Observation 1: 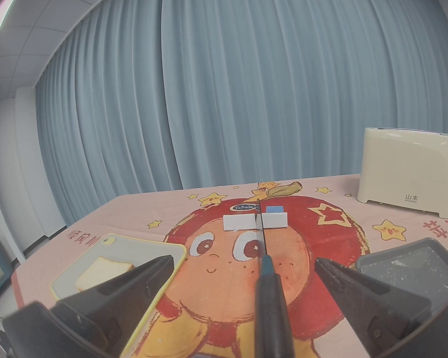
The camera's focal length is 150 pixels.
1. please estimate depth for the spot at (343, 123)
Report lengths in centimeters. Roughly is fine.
73 centimeters
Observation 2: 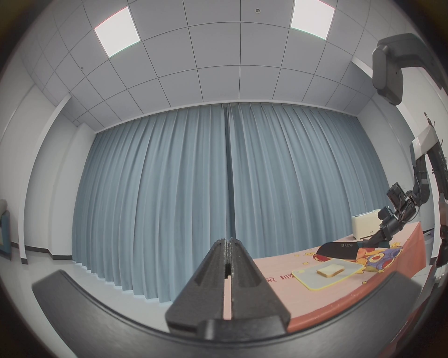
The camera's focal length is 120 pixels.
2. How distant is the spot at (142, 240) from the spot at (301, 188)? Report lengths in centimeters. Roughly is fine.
197 centimeters
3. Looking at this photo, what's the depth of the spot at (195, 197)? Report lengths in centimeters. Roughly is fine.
130 centimeters
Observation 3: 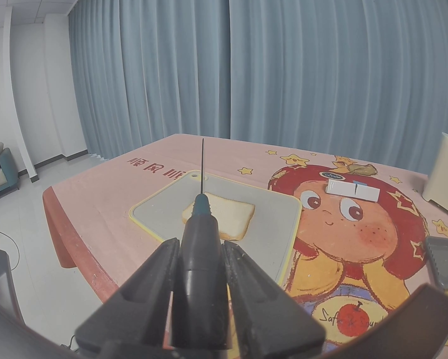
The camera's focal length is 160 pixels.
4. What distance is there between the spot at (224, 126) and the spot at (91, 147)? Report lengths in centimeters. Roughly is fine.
263 centimeters
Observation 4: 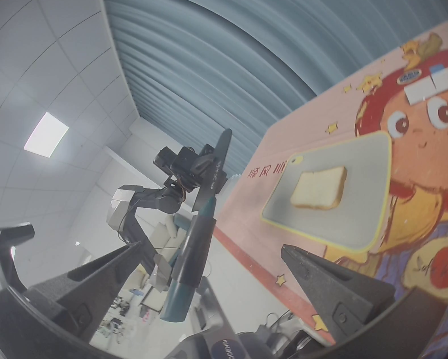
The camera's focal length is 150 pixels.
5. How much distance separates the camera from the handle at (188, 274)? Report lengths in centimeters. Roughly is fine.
7 centimeters
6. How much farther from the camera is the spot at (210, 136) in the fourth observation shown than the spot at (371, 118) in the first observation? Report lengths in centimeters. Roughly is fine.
160 centimeters
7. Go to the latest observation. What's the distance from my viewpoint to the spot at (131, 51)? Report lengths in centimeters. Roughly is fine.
118 centimeters
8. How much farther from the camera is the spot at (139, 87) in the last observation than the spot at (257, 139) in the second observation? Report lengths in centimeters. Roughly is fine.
33 centimeters
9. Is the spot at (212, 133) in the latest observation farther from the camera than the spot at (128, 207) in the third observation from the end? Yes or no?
Yes
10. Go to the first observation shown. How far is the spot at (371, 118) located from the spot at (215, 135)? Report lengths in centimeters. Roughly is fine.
106 centimeters
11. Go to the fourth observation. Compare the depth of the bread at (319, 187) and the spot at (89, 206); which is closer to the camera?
The bread at (319, 187)
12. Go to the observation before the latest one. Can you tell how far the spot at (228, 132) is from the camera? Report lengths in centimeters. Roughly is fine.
113 centimeters
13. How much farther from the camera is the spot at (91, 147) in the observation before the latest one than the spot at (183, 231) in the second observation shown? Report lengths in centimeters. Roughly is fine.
107 centimeters
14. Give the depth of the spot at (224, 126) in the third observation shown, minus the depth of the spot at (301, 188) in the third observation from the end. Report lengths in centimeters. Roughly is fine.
-19 centimeters
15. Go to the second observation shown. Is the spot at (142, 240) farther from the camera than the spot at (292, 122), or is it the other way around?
The spot at (292, 122)
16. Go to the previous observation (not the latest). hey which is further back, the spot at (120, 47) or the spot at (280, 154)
The spot at (120, 47)
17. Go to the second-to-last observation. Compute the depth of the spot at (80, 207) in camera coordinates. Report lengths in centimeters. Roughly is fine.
25 centimeters
